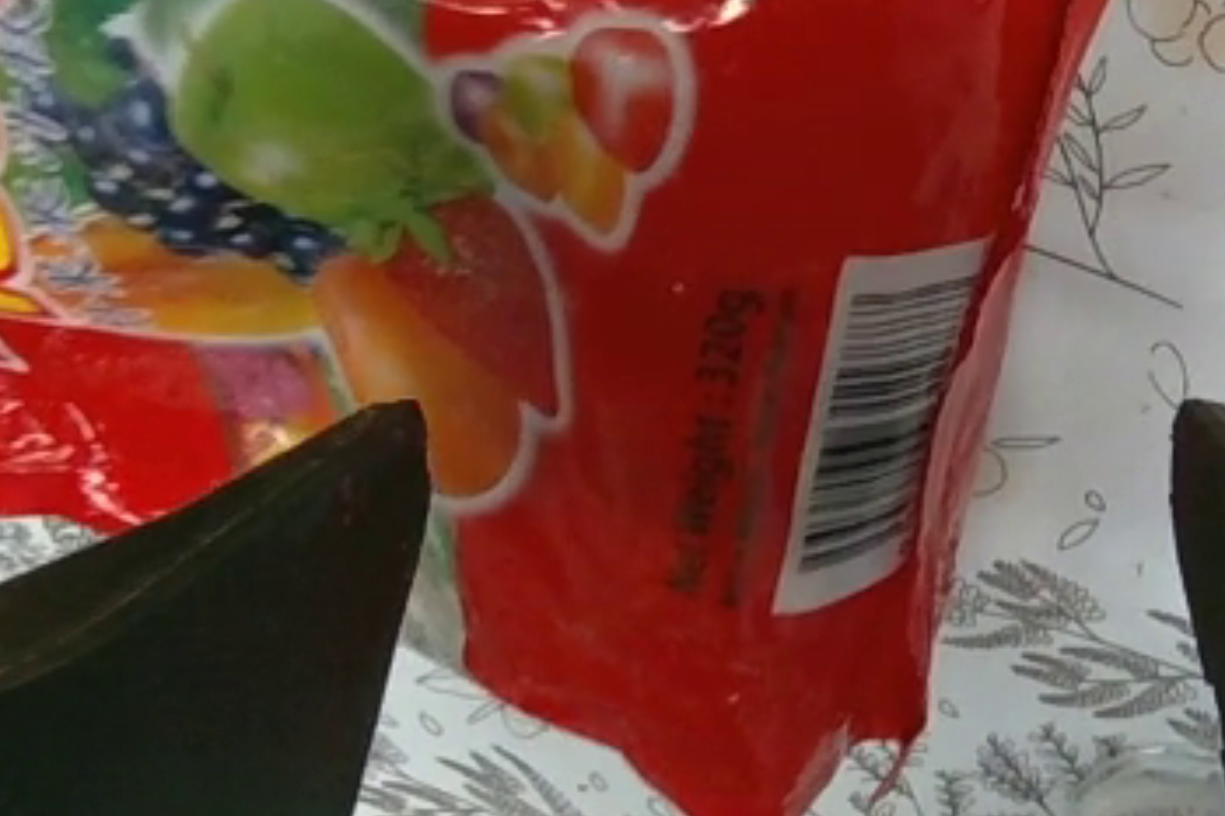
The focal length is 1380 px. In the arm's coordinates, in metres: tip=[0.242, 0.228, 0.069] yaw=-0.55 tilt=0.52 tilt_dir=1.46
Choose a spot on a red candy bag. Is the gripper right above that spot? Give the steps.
Red candy bag: pixel (530, 15)
Where the gripper would land: (793, 434)
Error right in the image ~ -0.024 m
Error up in the image ~ 0.046 m
Image right, in the arm's axes = (cos(yaw), sin(yaw)) = (cos(-0.55), sin(-0.55)) = (0.853, -0.523)
Image up, in the arm's axes = (-sin(yaw), cos(yaw)) = (0.523, 0.853)
Move = error right * image right + error up * image up = -0.024 * (0.853, -0.523) + 0.046 * (0.523, 0.853) = (0.004, 0.052) m
Goal = tip + move = (0.242, 0.228) + (0.004, 0.052) = (0.246, 0.280) m
Length of the move = sqrt(0.004**2 + 0.052**2) = 0.052 m
Lined up (within 0.02 m)? 0.052 >= 0.02, so no
